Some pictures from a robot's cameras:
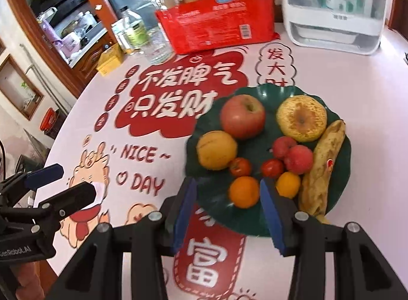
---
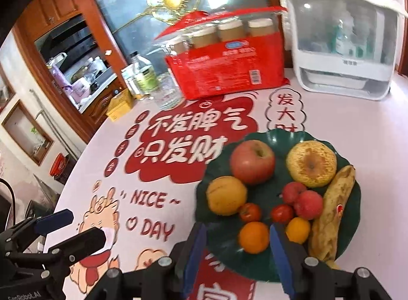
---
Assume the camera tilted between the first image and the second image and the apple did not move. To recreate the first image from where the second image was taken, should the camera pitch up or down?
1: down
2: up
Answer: 1
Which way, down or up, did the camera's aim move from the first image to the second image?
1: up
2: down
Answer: 1
